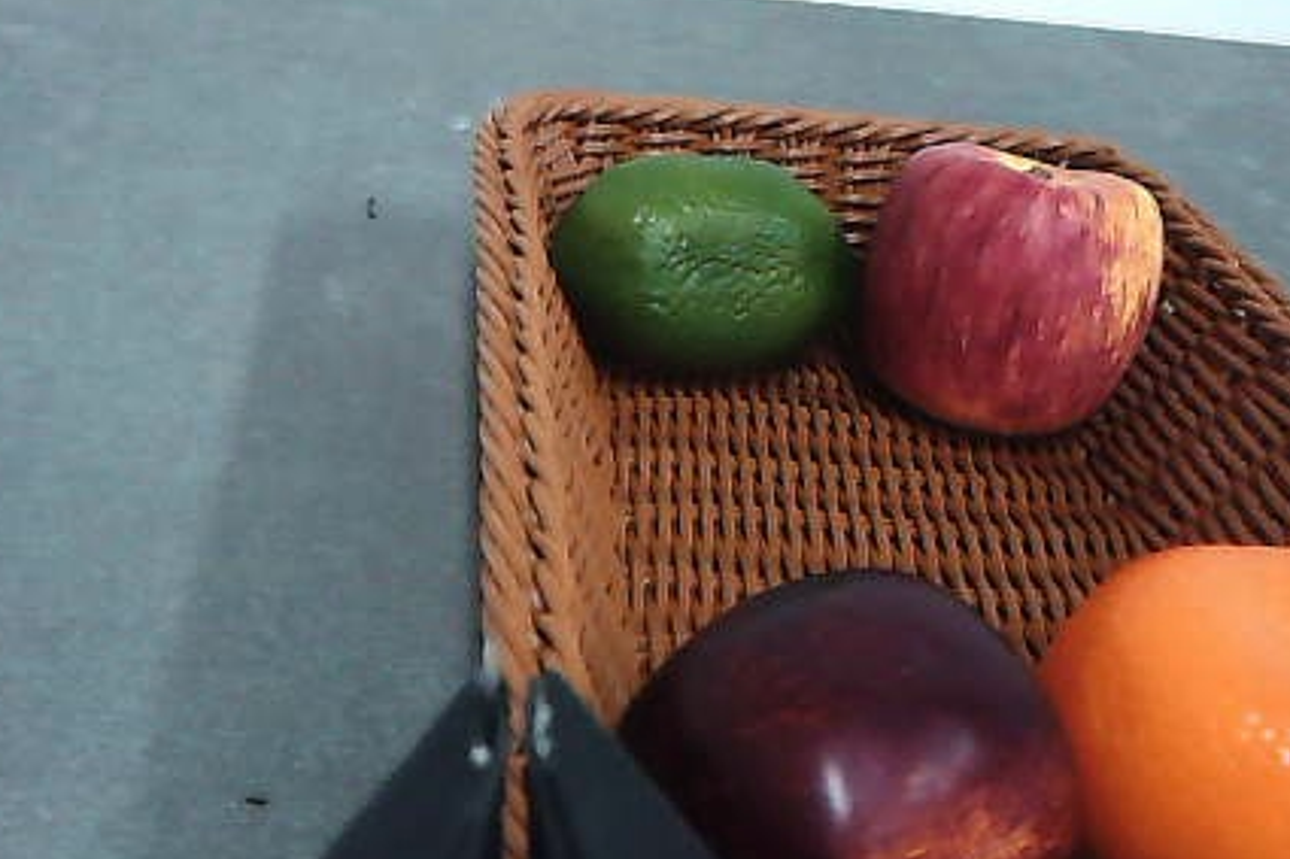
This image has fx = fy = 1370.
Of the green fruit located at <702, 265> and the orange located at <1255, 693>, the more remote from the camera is the green fruit.
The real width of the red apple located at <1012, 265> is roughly 2.6 inches.
